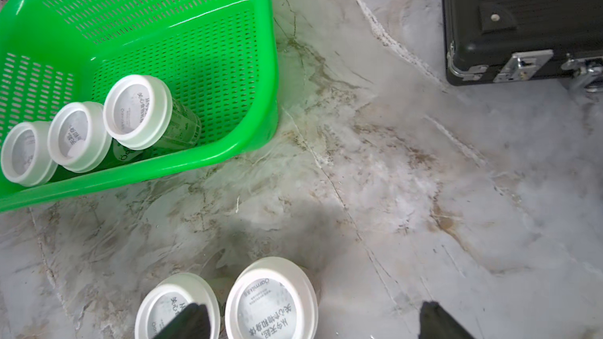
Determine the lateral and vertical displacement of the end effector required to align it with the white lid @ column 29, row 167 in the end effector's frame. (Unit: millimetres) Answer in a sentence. The gripper should go 326 mm to the left and 52 mm down.
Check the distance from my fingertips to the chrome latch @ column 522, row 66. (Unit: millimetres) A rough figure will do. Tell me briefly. Around 238 mm to the chrome latch @ column 522, row 66.
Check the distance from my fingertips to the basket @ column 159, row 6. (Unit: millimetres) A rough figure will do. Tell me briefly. Around 419 mm to the basket @ column 159, row 6.
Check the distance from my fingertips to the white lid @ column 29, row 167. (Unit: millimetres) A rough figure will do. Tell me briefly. Around 388 mm to the white lid @ column 29, row 167.
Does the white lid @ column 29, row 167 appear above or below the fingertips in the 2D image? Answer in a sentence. The white lid @ column 29, row 167 appears above the fingertips in the 2D image.
